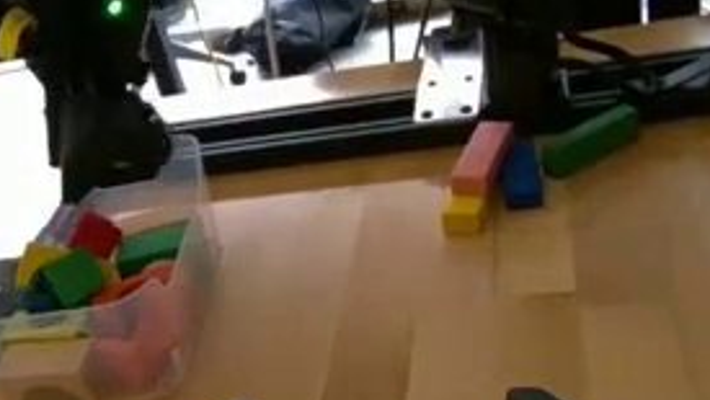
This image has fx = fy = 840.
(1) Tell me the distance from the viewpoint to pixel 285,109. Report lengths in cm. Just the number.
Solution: 76.4
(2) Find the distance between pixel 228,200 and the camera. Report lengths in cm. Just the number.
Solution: 66.9
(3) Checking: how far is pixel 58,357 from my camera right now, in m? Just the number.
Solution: 0.479
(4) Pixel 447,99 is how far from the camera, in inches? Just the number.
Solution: 27.2
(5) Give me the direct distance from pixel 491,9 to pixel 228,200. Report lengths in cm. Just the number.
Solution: 24.4
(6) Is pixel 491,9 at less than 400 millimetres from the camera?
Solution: nope
